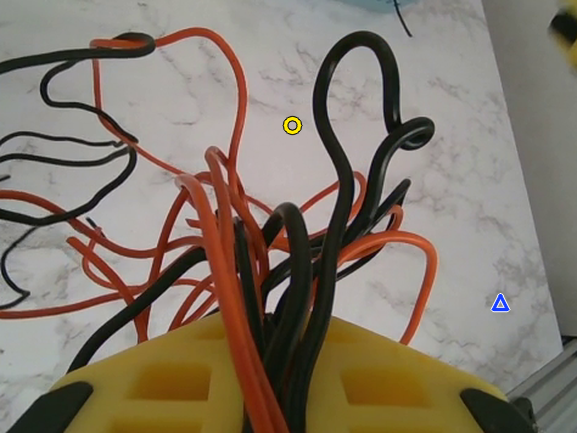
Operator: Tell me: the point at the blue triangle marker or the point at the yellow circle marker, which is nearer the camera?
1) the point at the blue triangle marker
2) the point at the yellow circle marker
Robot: 2
